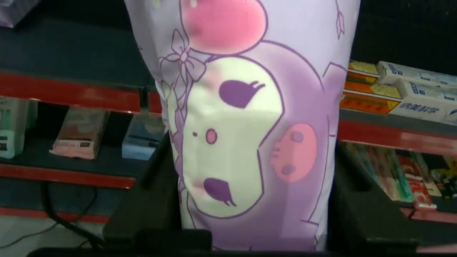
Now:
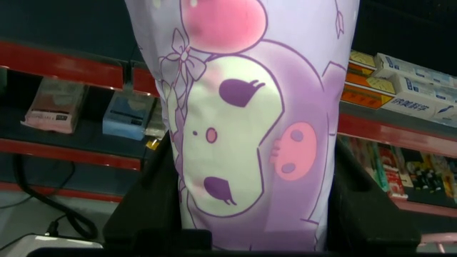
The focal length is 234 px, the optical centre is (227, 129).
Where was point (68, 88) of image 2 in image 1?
[90, 117]
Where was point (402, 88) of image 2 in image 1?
[408, 93]
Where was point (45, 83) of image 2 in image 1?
[70, 114]
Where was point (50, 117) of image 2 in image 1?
[75, 144]
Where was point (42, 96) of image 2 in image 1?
[67, 125]
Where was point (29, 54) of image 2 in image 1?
[59, 87]
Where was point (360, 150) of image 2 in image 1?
[379, 160]
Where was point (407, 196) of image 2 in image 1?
[435, 206]
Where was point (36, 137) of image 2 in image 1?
[62, 164]
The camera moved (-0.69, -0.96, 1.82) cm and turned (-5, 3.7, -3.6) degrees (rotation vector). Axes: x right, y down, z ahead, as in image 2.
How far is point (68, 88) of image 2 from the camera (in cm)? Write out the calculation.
Same point in image 1: (90, 117)
Lens distortion: small
Corrected for the turn = (90, 117) rotated by (5, -3.7, 3.6) degrees = (69, 86)
Disparity in y = 86 − 88 = -2 px, too small to triangulate
Depth by eye ≈ 70.5 cm
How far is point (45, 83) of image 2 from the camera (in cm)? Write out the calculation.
Same point in image 1: (70, 114)
Lens distortion: small
Corrected for the turn = (70, 114) rotated by (5, -3.7, 3.6) degrees = (47, 81)
Disparity in x = 47 − 45 = 2 px, too small to triangulate
Depth by eye ≈ 69.6 cm
